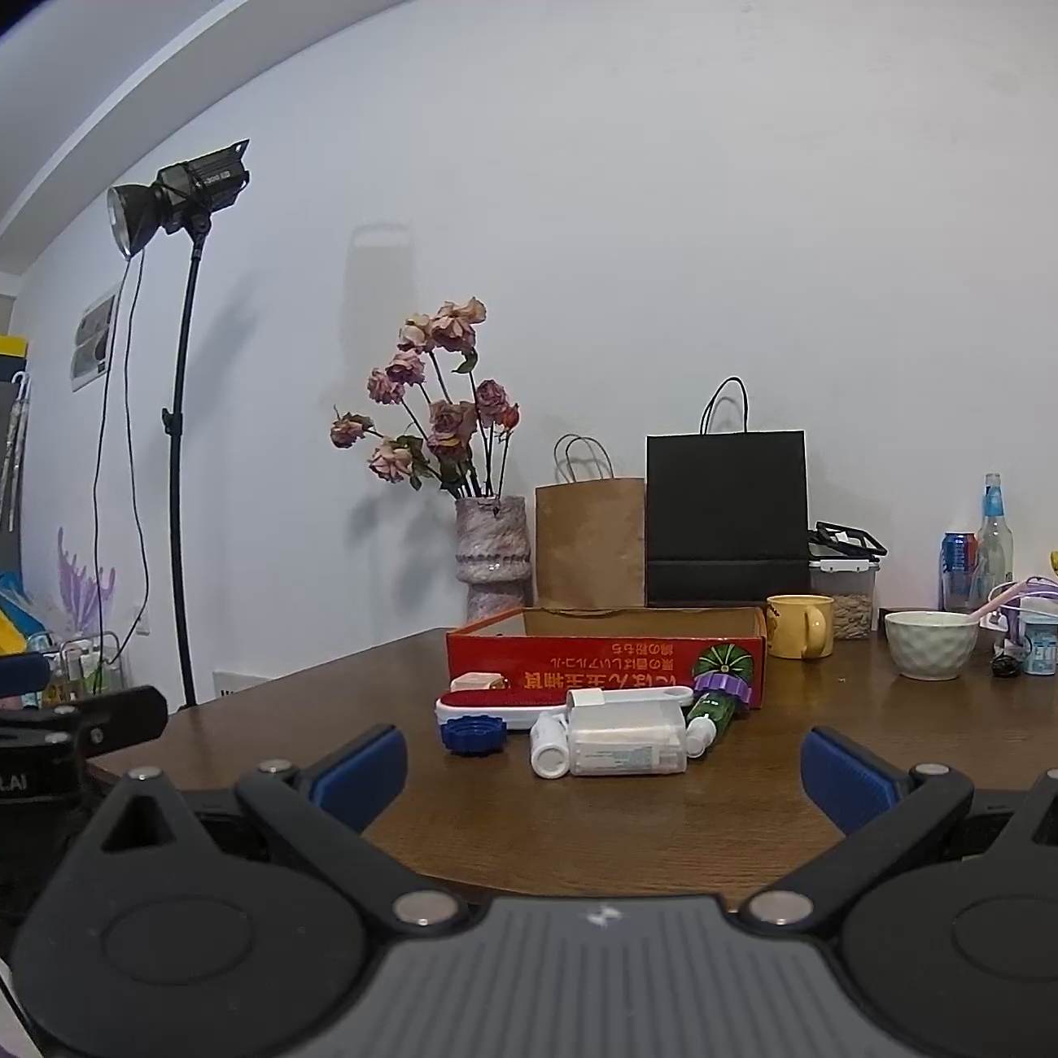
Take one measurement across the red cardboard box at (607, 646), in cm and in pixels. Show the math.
Actual span ≈ 32.1 cm
Edges: (448, 635), (763, 658)
Span in pixels = √((763 - 448)² + (658 - 635)²) = 316 px
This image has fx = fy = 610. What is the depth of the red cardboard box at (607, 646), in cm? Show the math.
Distance from the camera = focal length × actual span / span in pixels = 610 × 32.1 / 316 = 62.0 cm
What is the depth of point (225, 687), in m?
1.38
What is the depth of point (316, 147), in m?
1.17
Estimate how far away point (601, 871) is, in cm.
29.2
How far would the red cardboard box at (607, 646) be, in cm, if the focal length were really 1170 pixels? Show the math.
Distance from the camera = focal length × actual span / span in pixels = 1170 × 32.1 / 316 = 118.9 cm
